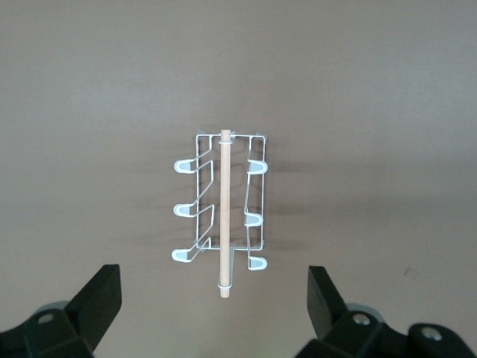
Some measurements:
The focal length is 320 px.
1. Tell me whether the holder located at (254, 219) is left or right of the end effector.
right
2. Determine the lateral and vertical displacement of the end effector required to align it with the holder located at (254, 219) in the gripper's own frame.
right: 3.9 cm and down: 4.6 cm
